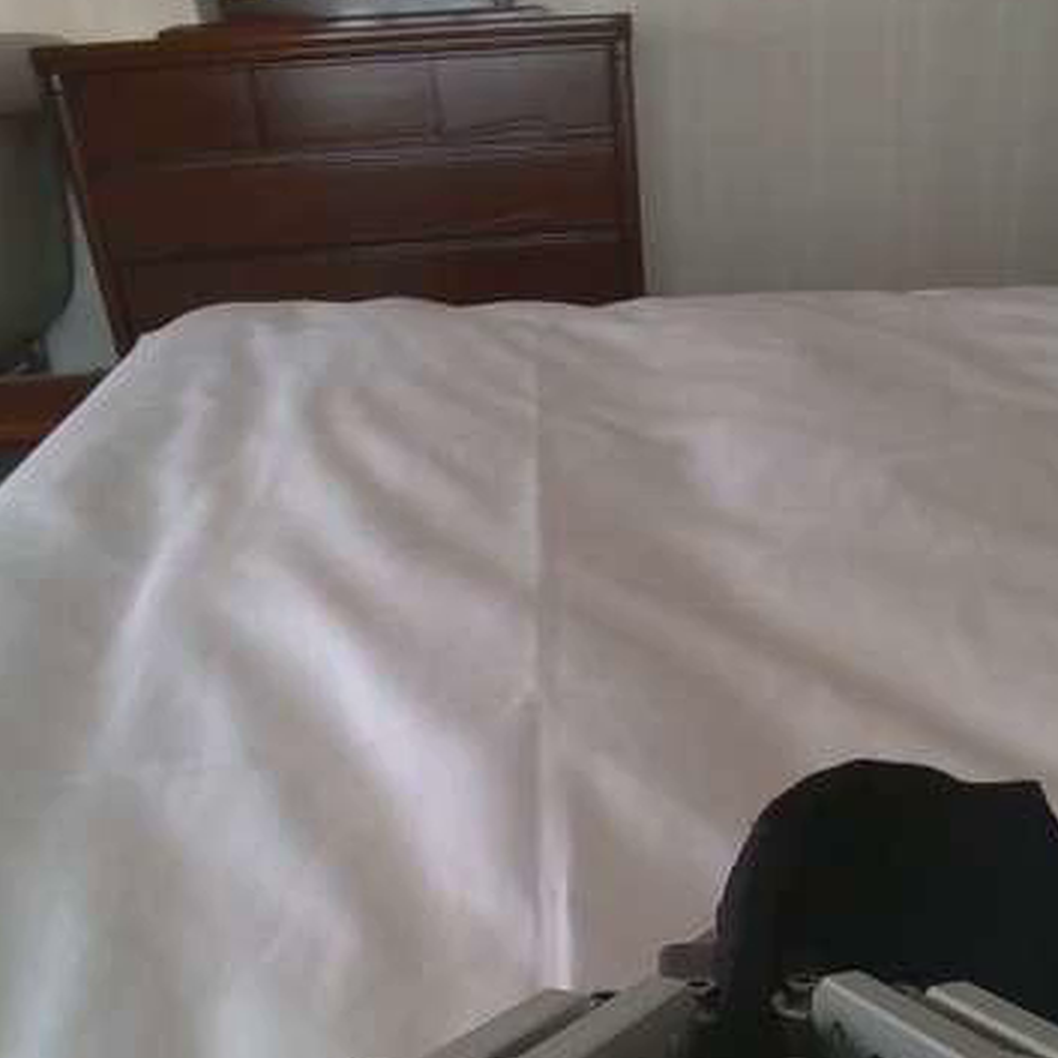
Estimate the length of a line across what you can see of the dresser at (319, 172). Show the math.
Actual size ≈ 112.6 cm
Opposite edges: (75, 197), (633, 141)
Size in pixels = √((633 − 75)² + (197 − 141)²) = 561 px
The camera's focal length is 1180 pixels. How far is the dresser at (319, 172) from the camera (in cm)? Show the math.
Depth = focal length × actual size / size in pixels = 1180 × 112.6 / 561 = 236.8 cm
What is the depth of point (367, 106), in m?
2.33
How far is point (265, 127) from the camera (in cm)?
232.6
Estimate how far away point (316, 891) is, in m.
0.38
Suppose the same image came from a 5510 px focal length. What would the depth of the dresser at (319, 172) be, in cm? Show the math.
Depth = focal length × actual size / size in pixels = 5510 × 112.6 / 561 = 1105.9 cm
